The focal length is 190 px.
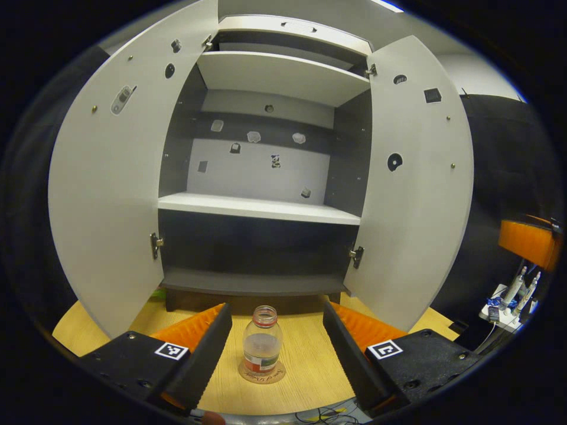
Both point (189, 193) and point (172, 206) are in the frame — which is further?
point (189, 193)

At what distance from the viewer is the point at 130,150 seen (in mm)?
184

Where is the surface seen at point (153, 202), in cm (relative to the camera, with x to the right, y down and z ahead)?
(-23.5, -2.3, 28.3)

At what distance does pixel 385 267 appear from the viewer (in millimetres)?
309

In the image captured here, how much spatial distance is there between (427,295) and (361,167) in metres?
0.381

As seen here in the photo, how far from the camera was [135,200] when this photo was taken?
22.2cm

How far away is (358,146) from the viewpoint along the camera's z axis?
47.2 centimetres

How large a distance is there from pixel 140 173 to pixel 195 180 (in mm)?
362

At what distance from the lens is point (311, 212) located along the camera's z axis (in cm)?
42.9

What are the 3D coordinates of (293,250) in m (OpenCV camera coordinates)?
(0.033, 0.139, 0.593)

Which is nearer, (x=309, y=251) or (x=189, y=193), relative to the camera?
(x=189, y=193)

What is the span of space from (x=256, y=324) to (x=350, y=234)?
33.8cm

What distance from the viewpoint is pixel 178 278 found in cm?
34.7

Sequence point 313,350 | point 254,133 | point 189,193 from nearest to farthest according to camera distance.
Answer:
1. point 313,350
2. point 189,193
3. point 254,133

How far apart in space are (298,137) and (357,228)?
1.353ft

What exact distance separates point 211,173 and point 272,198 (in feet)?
0.751

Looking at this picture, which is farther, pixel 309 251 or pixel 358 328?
pixel 309 251

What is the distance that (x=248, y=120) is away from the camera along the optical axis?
1.862ft

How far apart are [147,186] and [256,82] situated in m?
0.511

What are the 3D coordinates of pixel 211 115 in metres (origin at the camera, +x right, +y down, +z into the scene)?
(-0.243, -0.377, 0.535)

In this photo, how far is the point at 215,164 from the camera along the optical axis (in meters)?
0.580

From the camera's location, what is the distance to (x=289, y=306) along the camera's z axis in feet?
1.560

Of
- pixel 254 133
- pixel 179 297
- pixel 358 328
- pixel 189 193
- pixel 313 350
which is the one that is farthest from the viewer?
pixel 254 133
